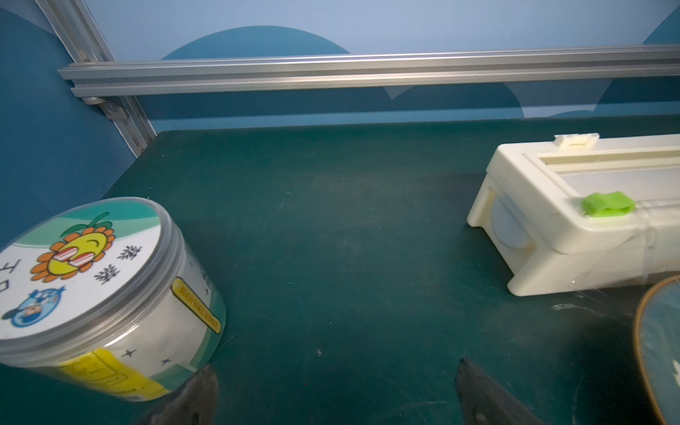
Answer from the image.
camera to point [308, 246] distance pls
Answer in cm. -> 21.8
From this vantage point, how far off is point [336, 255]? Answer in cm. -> 21.1
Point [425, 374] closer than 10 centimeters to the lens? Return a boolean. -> False
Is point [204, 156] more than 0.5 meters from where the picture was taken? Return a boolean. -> False
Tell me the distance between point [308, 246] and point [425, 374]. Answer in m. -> 0.127
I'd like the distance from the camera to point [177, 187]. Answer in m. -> 0.276
